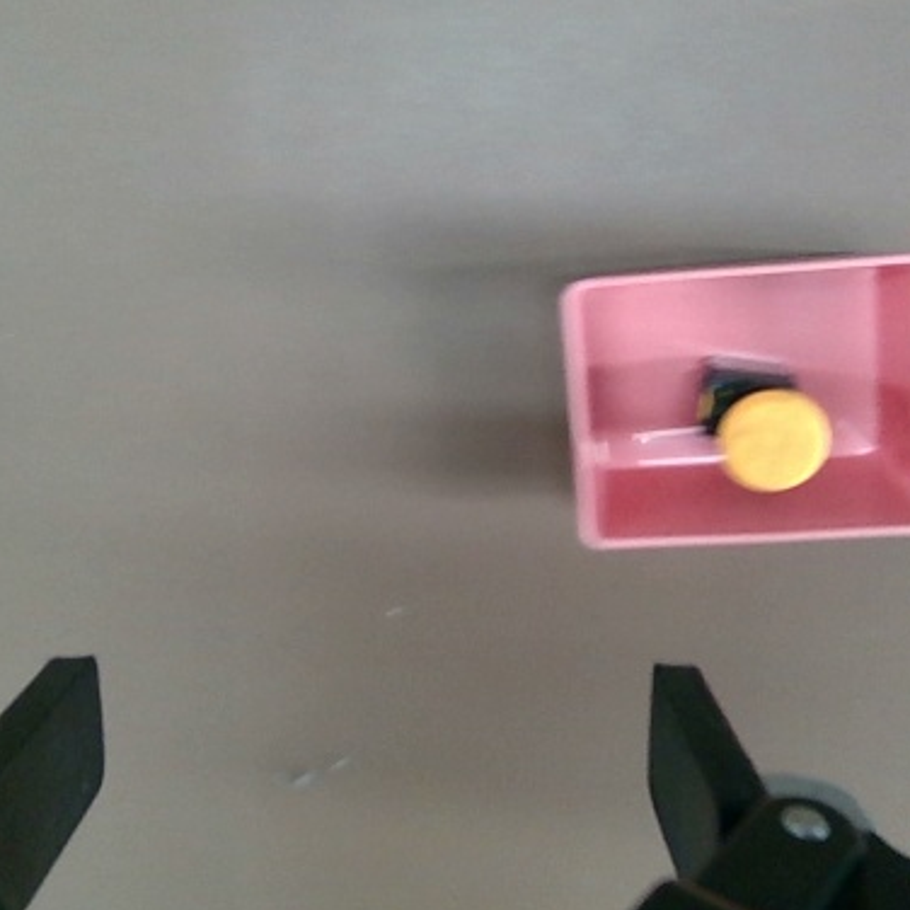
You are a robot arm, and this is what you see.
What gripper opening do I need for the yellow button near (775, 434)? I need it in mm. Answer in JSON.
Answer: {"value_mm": 39}
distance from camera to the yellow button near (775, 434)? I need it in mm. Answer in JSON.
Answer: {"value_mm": 346}
